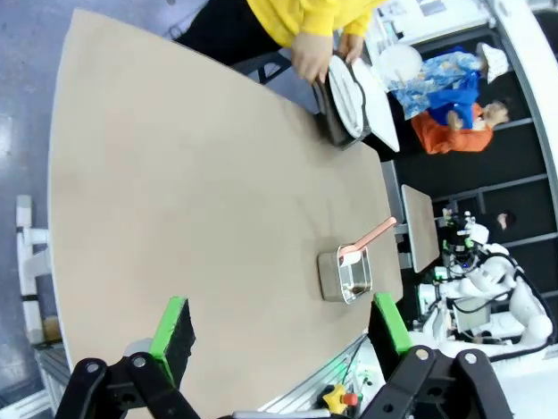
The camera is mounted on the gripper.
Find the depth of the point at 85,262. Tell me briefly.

Seen from the camera, the point at 85,262 lies at a depth of 0.297 meters.

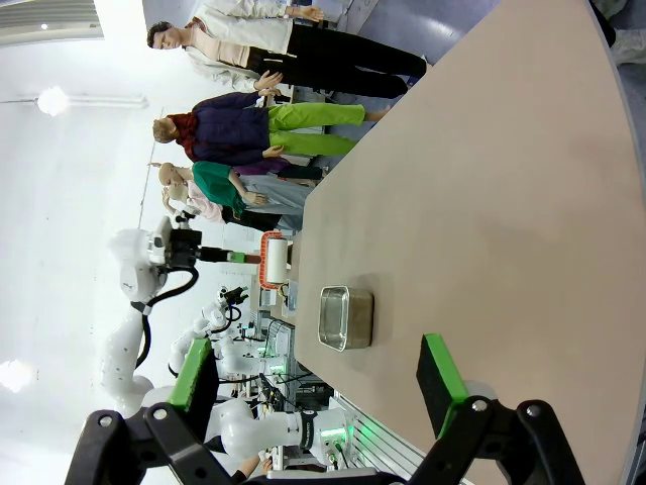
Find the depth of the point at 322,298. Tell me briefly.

Seen from the camera, the point at 322,298 lies at a depth of 0.829 meters.

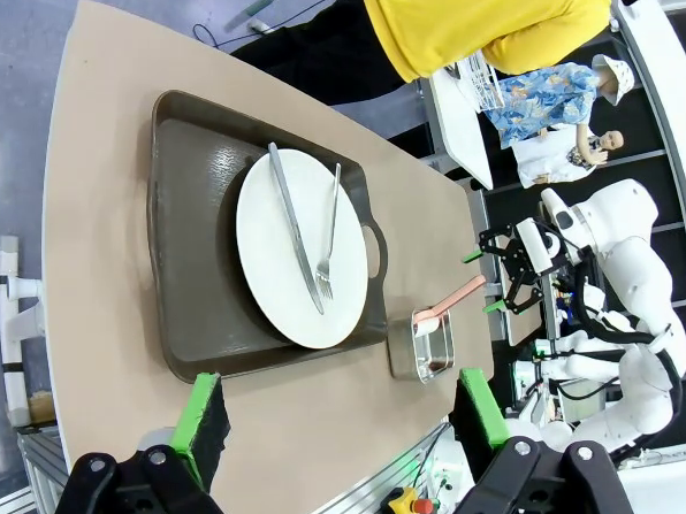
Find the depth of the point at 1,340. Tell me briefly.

Seen from the camera, the point at 1,340 lies at a depth of 0.831 meters.

